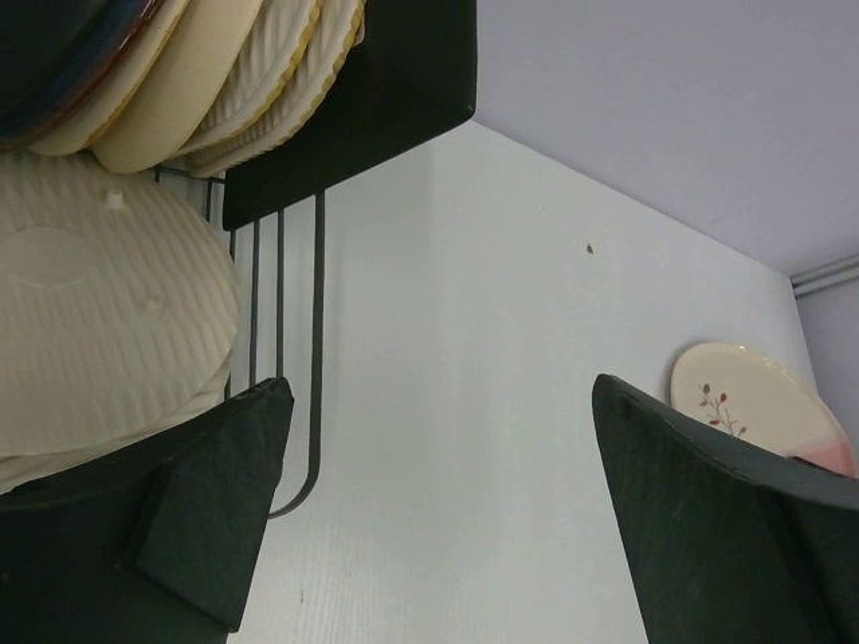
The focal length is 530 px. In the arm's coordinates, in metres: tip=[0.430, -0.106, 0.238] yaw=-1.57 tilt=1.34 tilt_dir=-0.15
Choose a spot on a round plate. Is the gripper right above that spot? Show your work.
Round plate: at (275, 46)
Going straight down, the gripper lands at: (249, 479)
Error right in the picture ≈ -0.054 m (measured parallel to the ground, though from here the point appears right of the landing spot)
Error up in the picture ≈ 0.152 m
Picture right, in the arm's axes = (cos(yaw), sin(yaw)) = (cos(-1.57), sin(-1.57)) = (0.001, -1.000)
Picture up, in the arm's axes = (-sin(yaw), cos(yaw)) = (1.000, 0.001)
Move = error right * picture right + error up * picture up = -0.054 * (0.001, -1.000) + 0.152 * (1.000, 0.001) = (0.152, 0.054) m
Goal = tip + move = (0.430, -0.106) + (0.152, 0.054) = (0.582, -0.052) m
Length of the move = sqrt(0.152^2 + 0.054^2) = 0.161 m
Lined up (within 0.02 m)? 0.161 >= 0.02, so no
